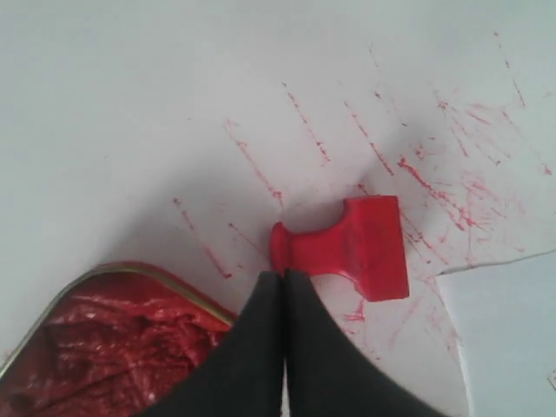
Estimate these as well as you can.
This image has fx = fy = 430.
**Question:** How far is the spot at column 527, row 193 located from the spot at column 548, row 334 in inches? Round it.
**Answer:** 3 inches

**Question:** is the camera less than 19 inches away from the spot at column 471, row 65
(yes/no)
**Answer:** Yes

**Question:** What is the distance between the camera and the spot at column 21, row 90 in inches? Round it.
**Answer:** 6 inches

**Question:** How much distance separates the camera from the spot at column 548, row 334 in inches? Round it.
**Answer:** 9 inches

**Question:** Which object lies further away from the lens, the spot at column 549, row 193 or the spot at column 38, row 237?
**Answer:** The spot at column 549, row 193

**Question:** Compute the depth of the spot at column 371, row 130 in camera coordinates. In inches, please. Round it.
**Answer:** 8 inches

**Question:** is the spot at column 527, row 193 closer than 20 inches to the camera
(yes/no)
**Answer:** Yes

